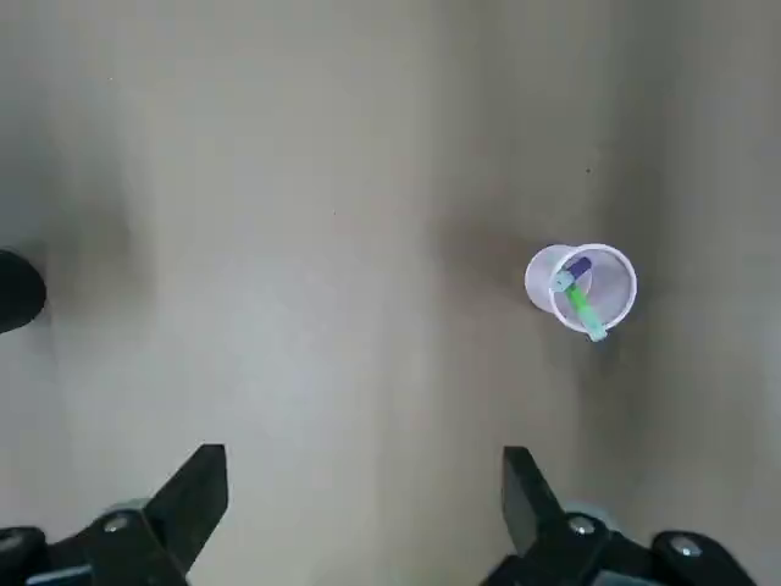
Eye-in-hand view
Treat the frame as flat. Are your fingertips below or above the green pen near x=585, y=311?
The fingertips appear below the green pen near x=585, y=311 in the frame.
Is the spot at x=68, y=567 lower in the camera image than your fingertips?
Yes.
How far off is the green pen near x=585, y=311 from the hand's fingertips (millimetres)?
Distance from the claw tips to the green pen near x=585, y=311 is estimated at 381 mm.
